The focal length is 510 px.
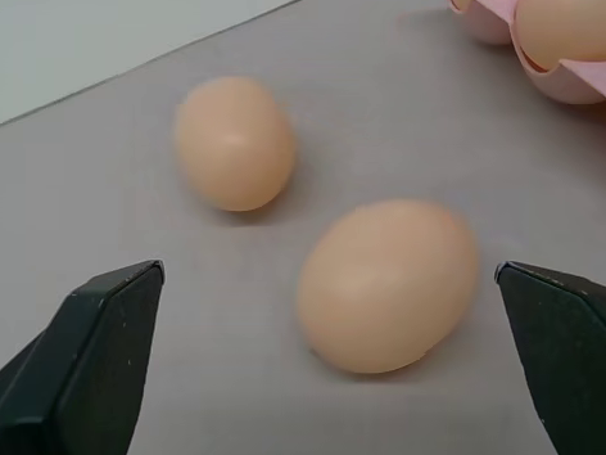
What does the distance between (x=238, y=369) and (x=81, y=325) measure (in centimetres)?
7.7

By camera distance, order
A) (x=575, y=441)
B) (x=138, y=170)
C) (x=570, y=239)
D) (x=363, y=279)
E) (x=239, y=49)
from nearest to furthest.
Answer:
(x=575, y=441), (x=363, y=279), (x=570, y=239), (x=138, y=170), (x=239, y=49)

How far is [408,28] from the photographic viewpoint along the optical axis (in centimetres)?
23.2

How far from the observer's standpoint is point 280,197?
17.9 cm

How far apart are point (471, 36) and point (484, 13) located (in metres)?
0.036

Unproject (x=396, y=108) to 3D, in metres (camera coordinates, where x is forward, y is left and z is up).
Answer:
(0.200, -0.036, 0.046)

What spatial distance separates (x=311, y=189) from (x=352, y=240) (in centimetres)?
5.9

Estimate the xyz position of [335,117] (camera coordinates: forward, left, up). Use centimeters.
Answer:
(20.1, -1.3, 4.3)

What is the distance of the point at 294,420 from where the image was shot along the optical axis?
0.129 metres

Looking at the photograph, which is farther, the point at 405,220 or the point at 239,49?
the point at 239,49

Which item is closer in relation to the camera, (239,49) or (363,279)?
(363,279)

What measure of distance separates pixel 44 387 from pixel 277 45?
208 mm

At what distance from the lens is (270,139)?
0.515ft

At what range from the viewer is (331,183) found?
0.180 meters

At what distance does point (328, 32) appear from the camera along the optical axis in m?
0.240

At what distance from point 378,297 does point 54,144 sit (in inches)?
6.58

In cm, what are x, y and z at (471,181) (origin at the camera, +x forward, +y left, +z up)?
(17.2, -5.6, 1.5)

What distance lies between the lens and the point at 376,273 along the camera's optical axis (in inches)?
4.70

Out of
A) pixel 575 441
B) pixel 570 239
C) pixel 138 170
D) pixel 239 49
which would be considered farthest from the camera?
pixel 239 49

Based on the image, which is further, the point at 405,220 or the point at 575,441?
the point at 405,220

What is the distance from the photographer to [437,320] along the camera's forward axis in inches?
4.81

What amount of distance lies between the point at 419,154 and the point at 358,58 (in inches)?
2.54

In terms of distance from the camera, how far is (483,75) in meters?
0.205
